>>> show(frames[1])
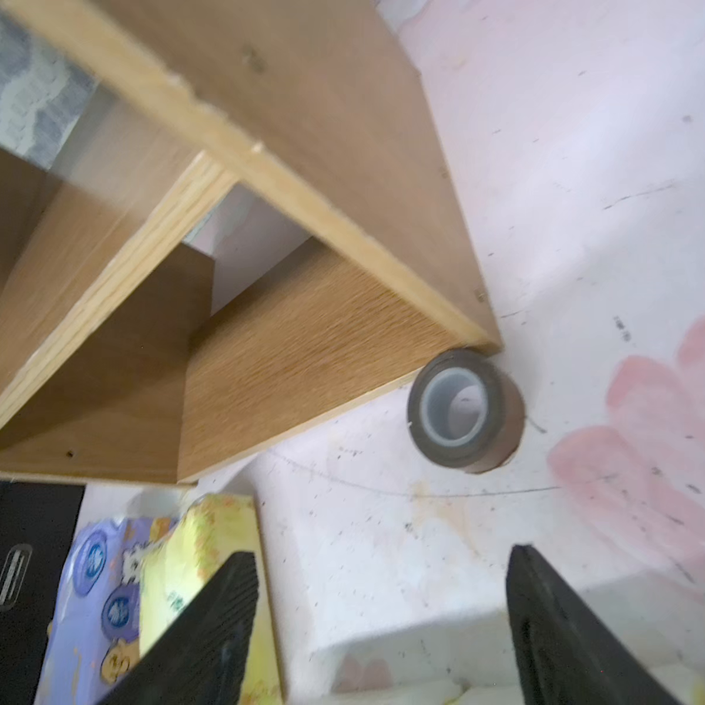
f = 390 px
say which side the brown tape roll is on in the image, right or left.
right
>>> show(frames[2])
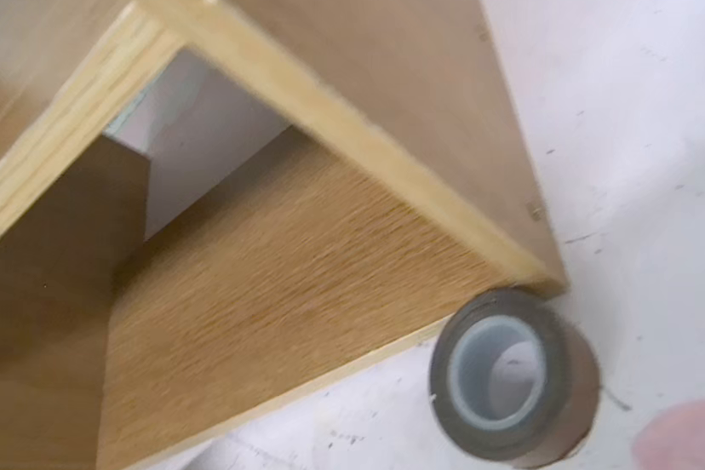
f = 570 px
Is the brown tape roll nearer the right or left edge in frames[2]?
right
